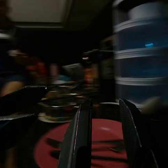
Need the closer of the surface at x=55, y=119 and the surface at x=121, y=66 to the camera. The surface at x=55, y=119.
Need the closer of the surface at x=113, y=121 and the surface at x=147, y=109 to the camera. The surface at x=113, y=121.
Need the closer of the surface at x=67, y=151 and the surface at x=27, y=153 to the camera. The surface at x=67, y=151.
Work out how far the surface at x=147, y=22 is from the camera's viewpoint. (Unit: cm) 47.2 centimeters.
Work out how far the surface at x=147, y=109 is from the surface at x=113, y=121. (Unit: cm) 13.7 centimeters.
How much distance lies between the surface at x=27, y=153 and the surface at x=147, y=22, point to point, in cm? 52.2 centimeters.
